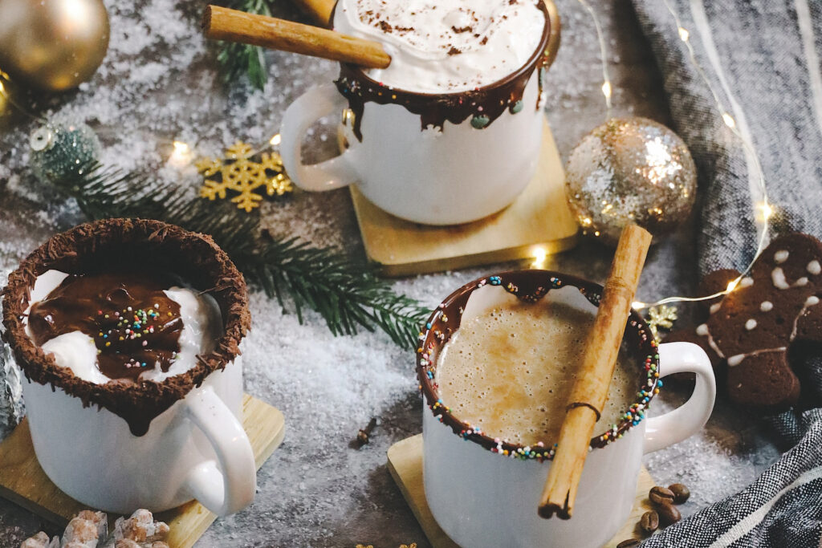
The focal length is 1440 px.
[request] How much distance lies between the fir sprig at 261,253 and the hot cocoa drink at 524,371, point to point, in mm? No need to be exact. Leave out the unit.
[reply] 143
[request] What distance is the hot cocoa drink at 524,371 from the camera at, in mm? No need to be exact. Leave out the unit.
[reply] 484
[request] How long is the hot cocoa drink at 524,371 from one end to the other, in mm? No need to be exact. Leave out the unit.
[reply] 68
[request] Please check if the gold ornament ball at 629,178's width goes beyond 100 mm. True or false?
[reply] False
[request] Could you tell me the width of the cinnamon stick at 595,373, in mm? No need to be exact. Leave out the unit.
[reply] 10
